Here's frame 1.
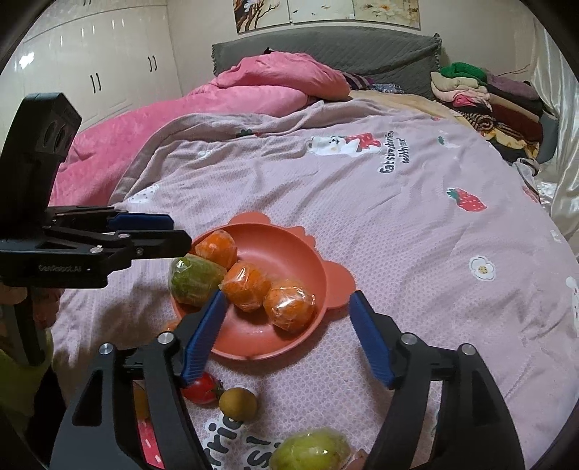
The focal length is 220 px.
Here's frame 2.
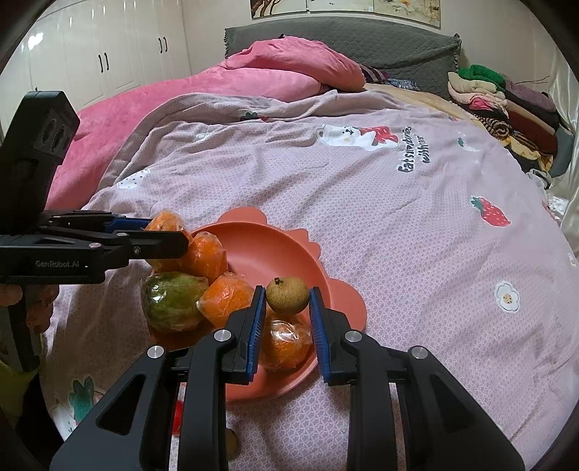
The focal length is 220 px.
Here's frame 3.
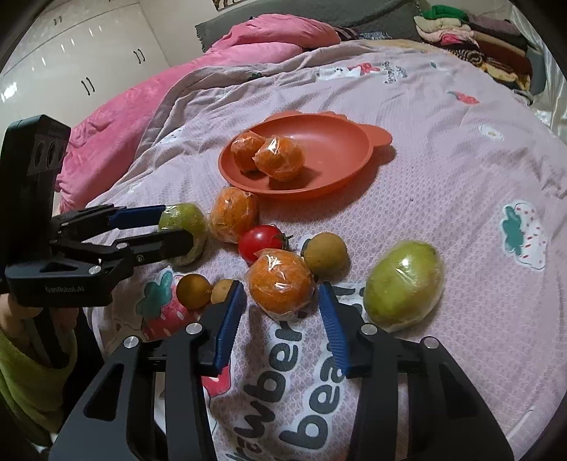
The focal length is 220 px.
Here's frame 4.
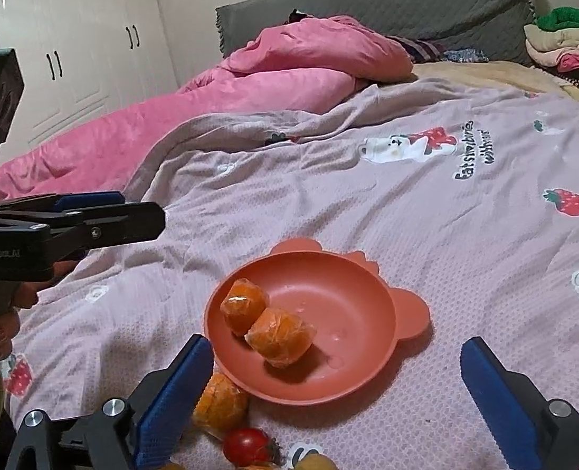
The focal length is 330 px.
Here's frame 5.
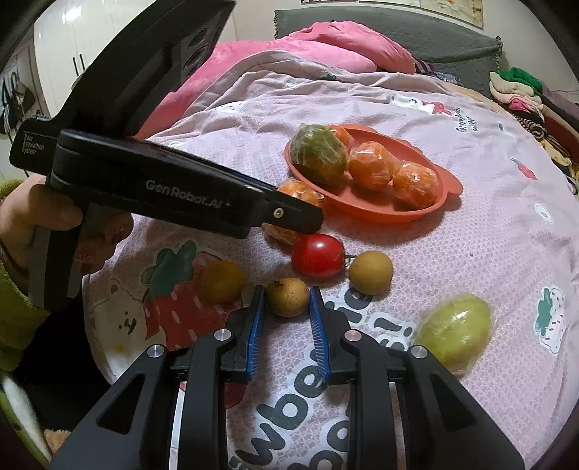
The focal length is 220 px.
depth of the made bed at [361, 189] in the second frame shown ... 9.3 inches
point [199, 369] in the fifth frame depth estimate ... 2.2 inches
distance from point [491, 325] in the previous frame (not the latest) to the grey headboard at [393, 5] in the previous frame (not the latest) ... 79.8 inches
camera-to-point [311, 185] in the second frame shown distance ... 9.5 inches
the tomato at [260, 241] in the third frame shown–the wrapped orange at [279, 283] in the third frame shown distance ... 1.5 inches
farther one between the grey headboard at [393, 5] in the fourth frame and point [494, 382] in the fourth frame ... The grey headboard at [393, 5] in the fourth frame
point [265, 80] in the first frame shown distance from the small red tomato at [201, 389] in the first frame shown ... 36.1 inches
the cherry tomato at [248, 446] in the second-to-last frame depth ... 6.3 inches
